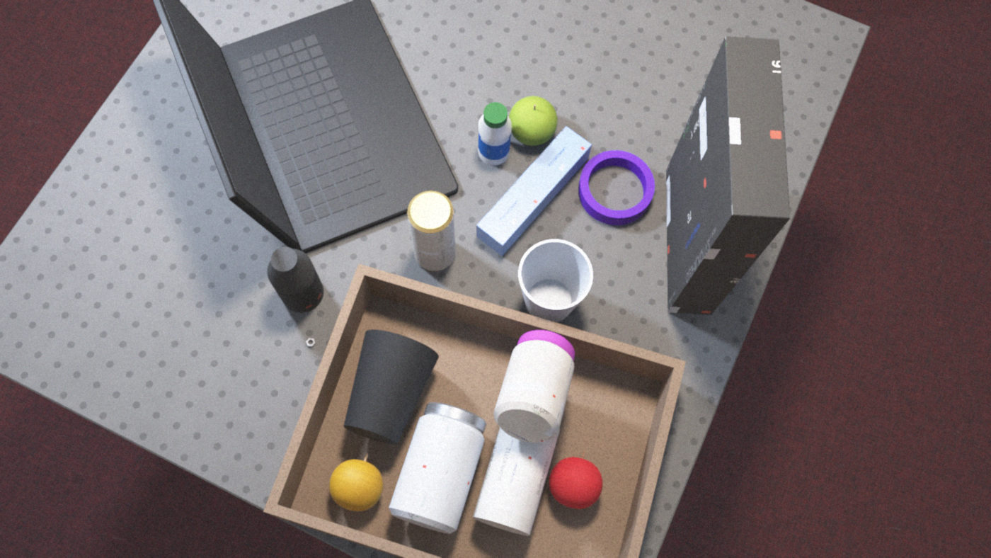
(1) Can you see whether the spot at pixel 367,78 or the can at 432,230 is farther from the camera?
Solution: spot at pixel 367,78
(2) how far away is the spot at pixel 754,287 from the camera in this shot
Measure in m. Just the number.
Solution: 1.160
(3) How far away does the spot at pixel 98,554 sit from the point where this was shot? Measure in m. Just the number.
Solution: 1.775
(4) From where the camera stands, is the spot at pixel 187,196 or the spot at pixel 443,458 closer?
Solution: spot at pixel 443,458
(5) From the camera's point of view, how much farther is the spot at pixel 395,176 than the cup at 387,384? Measure in m. Just the number.
Solution: 0.170
(6) Give me the depth of the bottle at 295,280. Measure in m. Just the number.
Solution: 1.050
(7) At what distance from the camera does the spot at pixel 338,235 appear? Measure in m. Just the number.
Solution: 1.159
